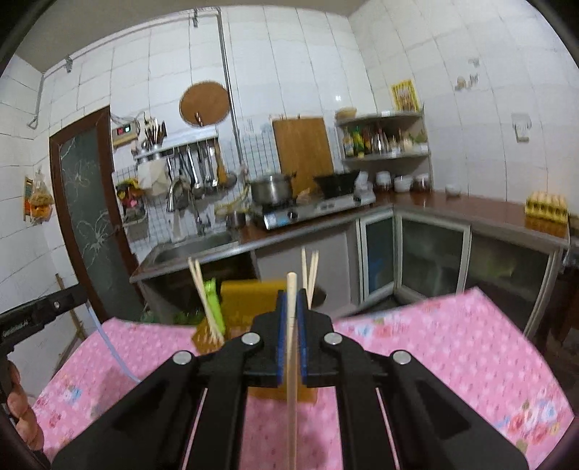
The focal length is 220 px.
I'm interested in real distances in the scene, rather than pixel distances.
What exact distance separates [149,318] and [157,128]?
1.214 m

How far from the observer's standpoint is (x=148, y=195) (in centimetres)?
119.0

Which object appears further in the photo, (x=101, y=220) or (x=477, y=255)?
(x=101, y=220)

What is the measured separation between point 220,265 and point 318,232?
0.536m

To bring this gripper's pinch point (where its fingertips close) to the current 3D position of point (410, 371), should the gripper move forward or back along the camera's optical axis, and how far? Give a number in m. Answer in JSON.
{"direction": "back", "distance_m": 0.074}

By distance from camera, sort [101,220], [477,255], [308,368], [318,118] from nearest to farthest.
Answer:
[308,368], [477,255], [101,220], [318,118]

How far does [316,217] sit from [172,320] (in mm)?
1009

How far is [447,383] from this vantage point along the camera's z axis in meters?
0.208

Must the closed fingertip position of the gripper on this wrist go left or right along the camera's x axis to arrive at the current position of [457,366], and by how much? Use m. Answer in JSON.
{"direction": "right", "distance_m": 0.258}

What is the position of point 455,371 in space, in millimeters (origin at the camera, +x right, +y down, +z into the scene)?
(249, 202, 219)

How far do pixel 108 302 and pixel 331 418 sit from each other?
1.906 meters

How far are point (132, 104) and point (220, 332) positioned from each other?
5.482 ft

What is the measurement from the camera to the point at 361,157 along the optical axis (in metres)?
1.574

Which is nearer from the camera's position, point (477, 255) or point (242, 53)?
point (477, 255)

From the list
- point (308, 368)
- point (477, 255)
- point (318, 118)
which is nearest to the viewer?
point (308, 368)

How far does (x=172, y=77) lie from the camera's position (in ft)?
3.695

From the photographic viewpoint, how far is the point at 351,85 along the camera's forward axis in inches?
64.17

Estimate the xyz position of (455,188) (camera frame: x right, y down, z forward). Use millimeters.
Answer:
(1179, -354, 1247)

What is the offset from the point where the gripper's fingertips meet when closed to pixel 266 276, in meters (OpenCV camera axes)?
(-0.120, 0.162, 0.985)

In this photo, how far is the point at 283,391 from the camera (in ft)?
0.819

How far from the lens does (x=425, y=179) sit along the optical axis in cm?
144.5

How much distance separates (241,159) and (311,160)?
52.4cm

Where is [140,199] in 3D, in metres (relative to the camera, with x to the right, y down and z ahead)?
(-1.017, -0.263, 1.259)

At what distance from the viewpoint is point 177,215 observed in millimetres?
1330

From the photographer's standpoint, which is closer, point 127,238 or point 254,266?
point 254,266

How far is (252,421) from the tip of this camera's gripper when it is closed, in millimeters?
248

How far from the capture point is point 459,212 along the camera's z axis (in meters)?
0.884
